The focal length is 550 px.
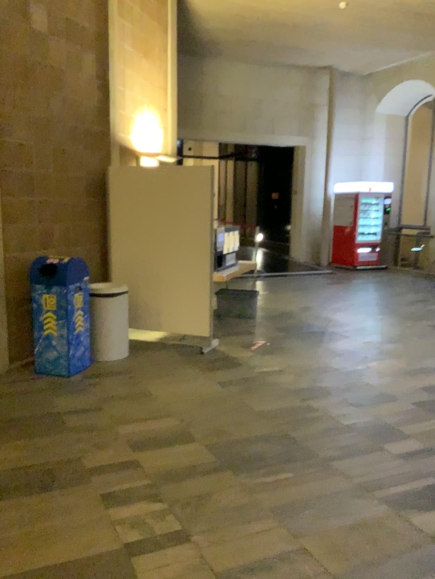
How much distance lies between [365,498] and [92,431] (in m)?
1.81

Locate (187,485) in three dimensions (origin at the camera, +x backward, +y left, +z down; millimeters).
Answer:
(-3018, 163, 1079)

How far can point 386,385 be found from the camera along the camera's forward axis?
4656mm

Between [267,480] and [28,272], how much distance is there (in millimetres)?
3004

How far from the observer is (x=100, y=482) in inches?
119

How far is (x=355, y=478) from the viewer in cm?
315

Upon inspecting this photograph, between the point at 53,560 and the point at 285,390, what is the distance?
2552 millimetres

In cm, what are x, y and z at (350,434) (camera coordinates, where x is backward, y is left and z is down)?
(-375, -90, 99)

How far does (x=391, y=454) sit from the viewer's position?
346 centimetres

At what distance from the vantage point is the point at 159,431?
147 inches

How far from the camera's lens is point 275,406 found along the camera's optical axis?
4238 mm

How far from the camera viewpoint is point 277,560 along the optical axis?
2.41 meters

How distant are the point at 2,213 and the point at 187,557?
349 cm

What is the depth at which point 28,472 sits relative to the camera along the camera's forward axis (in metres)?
3.11

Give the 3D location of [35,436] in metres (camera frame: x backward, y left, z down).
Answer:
(-3.60, 1.19, 0.97)

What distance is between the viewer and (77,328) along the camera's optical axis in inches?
192
